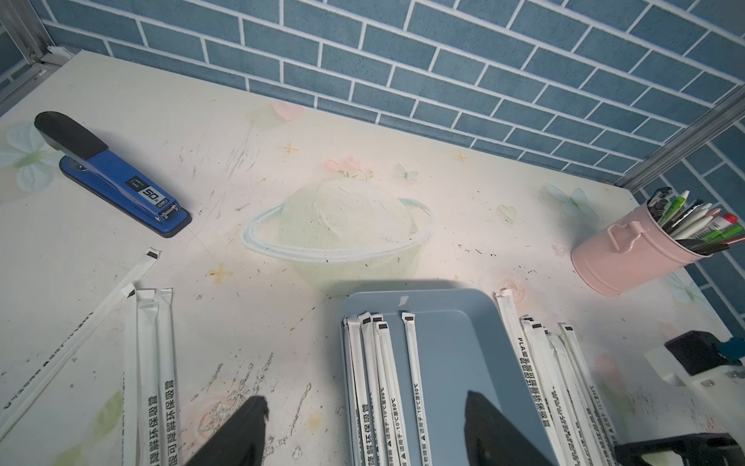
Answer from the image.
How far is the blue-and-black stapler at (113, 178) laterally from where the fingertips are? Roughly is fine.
Left: 10 in
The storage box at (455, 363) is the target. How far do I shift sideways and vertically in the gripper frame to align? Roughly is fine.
Right: 4 in, then down: 6 in
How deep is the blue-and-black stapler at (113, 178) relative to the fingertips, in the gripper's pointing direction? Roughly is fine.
8 in
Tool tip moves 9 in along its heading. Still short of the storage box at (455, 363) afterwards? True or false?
False
